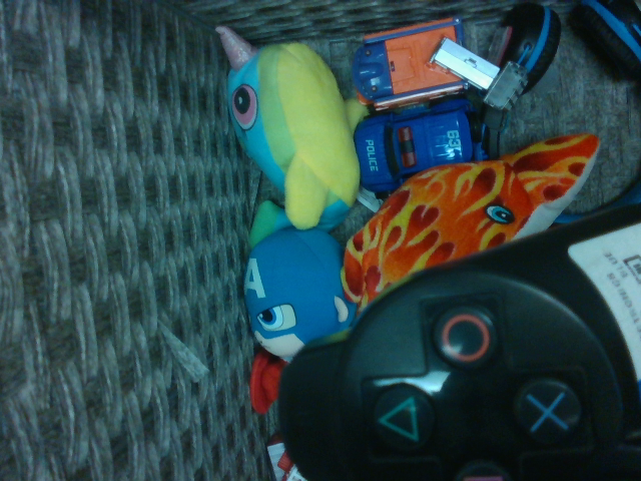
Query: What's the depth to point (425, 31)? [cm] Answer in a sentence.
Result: From the lens, point (425, 31) is about 43.9 cm away.
